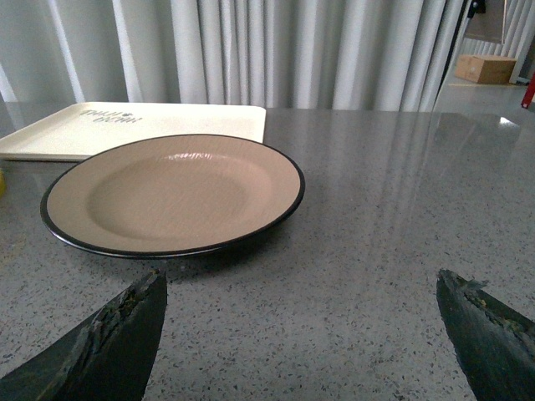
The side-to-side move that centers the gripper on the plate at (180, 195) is 9.6 cm to the left.
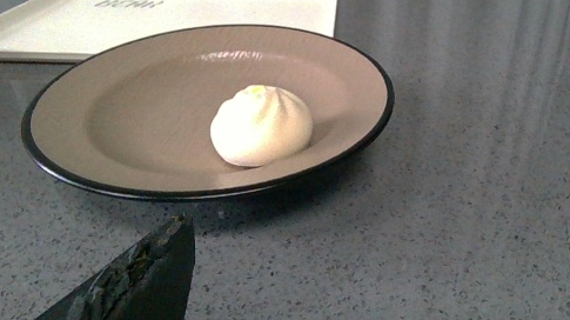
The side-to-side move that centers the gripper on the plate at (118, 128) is 14.9 cm to the left.
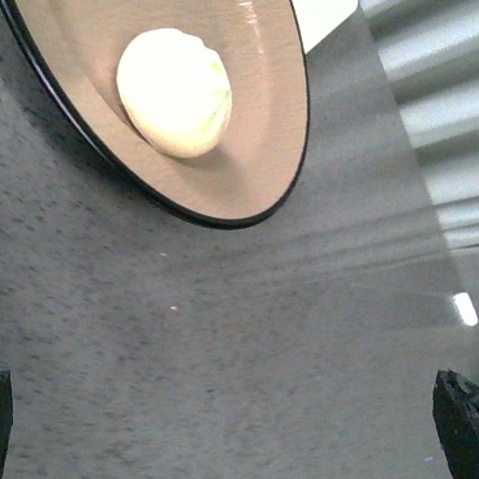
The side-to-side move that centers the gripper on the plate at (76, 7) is 5.1 cm to the left.
